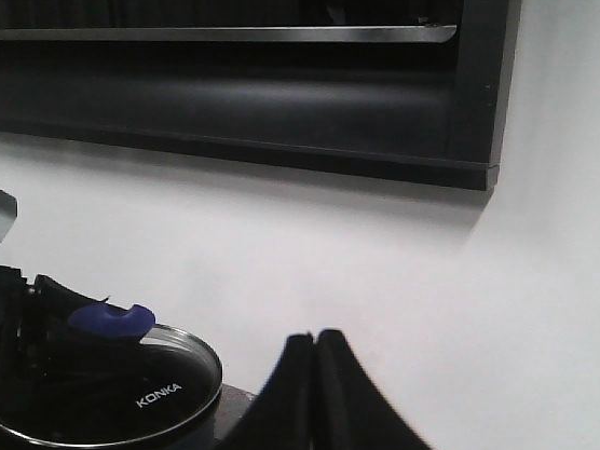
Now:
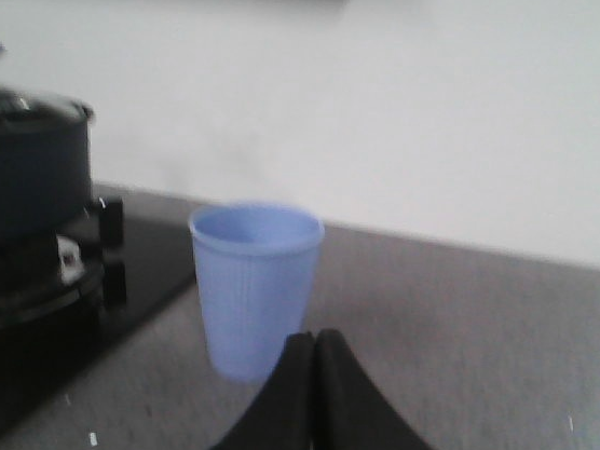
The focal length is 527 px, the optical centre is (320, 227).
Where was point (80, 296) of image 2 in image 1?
out of view
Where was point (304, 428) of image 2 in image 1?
on the gripper
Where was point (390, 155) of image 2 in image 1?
[528, 406]
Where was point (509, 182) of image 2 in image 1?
out of view
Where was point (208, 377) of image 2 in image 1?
out of view
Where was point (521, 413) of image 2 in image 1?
out of view
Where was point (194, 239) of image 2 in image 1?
out of view
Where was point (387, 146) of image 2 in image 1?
[526, 395]
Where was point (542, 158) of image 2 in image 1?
out of view
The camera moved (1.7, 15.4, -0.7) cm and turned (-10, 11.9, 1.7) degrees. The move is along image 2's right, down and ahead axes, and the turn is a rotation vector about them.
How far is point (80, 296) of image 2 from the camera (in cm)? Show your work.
Same point in image 1: out of view, so can't triangulate
Estimated depth: about 42.2 cm
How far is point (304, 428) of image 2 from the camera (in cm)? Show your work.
Same point in image 1: it moves with the camera, so can't triangulate
Estimated depth: about 7.5 cm
